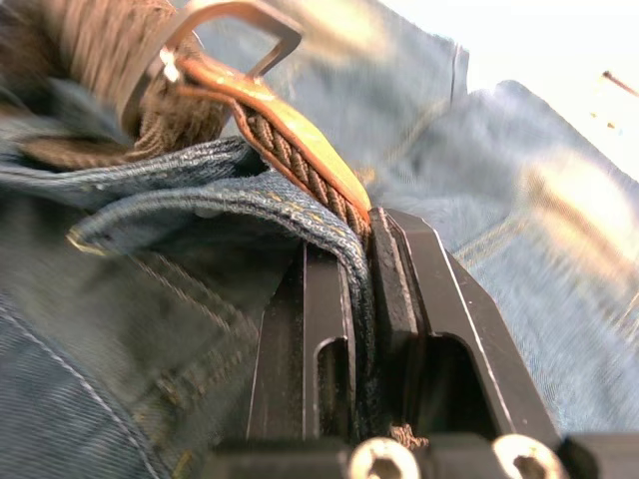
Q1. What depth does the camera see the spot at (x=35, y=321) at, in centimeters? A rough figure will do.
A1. 12

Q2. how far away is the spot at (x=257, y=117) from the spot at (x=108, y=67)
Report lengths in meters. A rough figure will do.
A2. 0.05

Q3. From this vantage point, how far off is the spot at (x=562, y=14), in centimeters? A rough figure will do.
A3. 53

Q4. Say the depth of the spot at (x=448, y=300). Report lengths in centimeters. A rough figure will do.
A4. 6

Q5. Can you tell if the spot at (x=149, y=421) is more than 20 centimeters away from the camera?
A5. no

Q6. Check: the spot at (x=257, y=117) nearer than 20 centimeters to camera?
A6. yes

